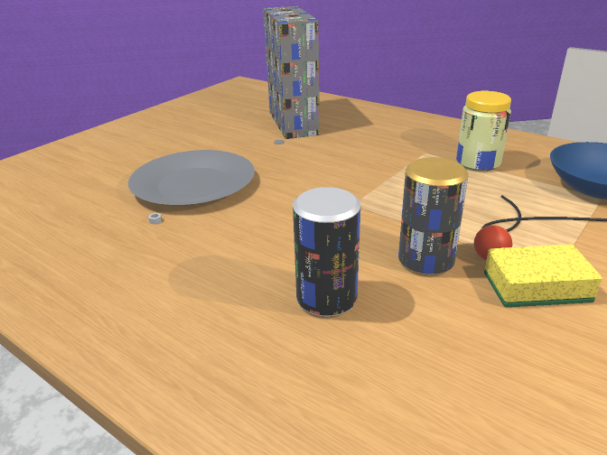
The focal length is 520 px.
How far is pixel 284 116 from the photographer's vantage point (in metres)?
0.942

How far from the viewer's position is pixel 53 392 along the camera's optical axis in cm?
163.1

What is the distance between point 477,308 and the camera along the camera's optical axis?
552mm

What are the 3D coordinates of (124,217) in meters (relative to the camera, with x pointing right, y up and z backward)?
(-0.252, 0.015, -0.735)

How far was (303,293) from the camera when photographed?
53.9cm

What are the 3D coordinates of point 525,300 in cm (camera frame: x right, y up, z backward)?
(23.1, -7.6, -54.7)

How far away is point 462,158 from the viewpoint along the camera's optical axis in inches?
32.71

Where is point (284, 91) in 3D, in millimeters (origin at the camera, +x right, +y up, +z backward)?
(-33, 239, -919)

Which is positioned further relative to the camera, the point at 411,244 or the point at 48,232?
the point at 48,232

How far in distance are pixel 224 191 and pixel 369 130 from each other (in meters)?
0.355

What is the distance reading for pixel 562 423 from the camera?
0.428 m

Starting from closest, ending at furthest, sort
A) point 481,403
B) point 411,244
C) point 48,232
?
1. point 481,403
2. point 411,244
3. point 48,232

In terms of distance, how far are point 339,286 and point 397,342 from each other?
0.079m

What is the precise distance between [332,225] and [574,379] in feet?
0.837

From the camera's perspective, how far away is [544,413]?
43.7 centimetres

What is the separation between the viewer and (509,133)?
964mm

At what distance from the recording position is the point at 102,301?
1.890 ft

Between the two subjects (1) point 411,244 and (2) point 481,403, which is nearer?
(2) point 481,403

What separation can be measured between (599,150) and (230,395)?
682mm

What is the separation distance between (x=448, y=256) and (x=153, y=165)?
19.62 inches

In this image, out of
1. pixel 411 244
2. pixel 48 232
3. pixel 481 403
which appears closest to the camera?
pixel 481 403

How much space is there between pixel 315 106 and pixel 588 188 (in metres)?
0.465
